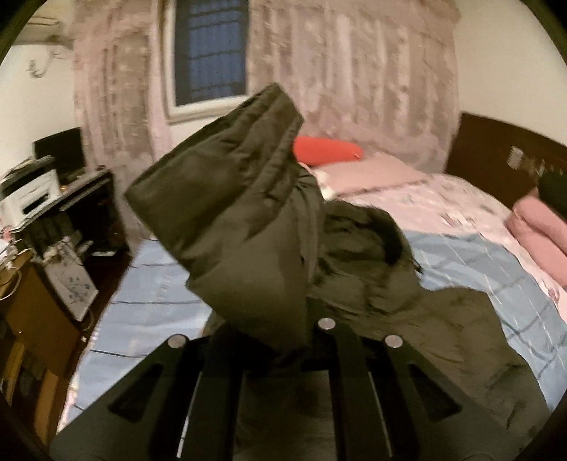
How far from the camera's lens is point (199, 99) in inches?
48.12

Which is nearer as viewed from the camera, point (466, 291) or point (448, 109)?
point (466, 291)

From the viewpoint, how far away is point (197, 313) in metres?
0.43

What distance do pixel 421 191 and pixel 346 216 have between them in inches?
29.35

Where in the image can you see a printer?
(32, 191)

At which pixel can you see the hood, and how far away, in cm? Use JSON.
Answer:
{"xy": [368, 248], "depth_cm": 51.3}

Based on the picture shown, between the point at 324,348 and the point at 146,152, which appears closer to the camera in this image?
the point at 324,348

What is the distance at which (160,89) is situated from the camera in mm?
1033

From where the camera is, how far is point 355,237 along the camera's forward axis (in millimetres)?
542

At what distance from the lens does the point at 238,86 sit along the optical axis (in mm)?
1208

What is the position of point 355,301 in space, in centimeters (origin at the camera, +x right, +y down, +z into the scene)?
(13.6, 14.6, 38.4)

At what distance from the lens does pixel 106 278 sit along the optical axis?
1.15 m

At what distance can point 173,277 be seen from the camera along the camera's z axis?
53.5cm

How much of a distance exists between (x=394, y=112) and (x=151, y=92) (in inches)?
64.12

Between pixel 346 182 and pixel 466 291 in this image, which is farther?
pixel 346 182

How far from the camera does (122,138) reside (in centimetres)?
104.0

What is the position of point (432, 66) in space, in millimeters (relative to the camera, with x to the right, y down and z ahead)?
(1135, -1218, 1026)

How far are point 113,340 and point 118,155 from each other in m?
1.28

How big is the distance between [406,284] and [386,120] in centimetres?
129.2
